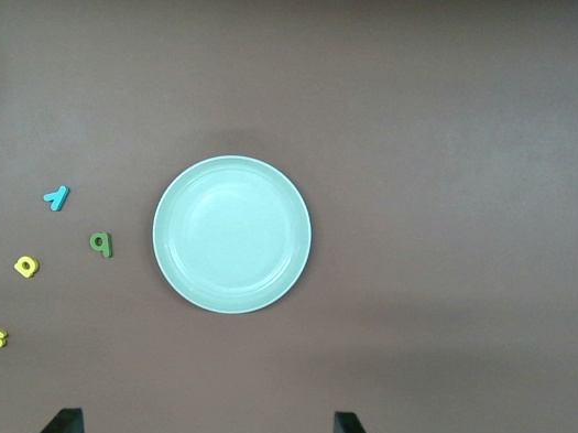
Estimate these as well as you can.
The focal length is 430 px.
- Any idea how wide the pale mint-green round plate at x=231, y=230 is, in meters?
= 0.200
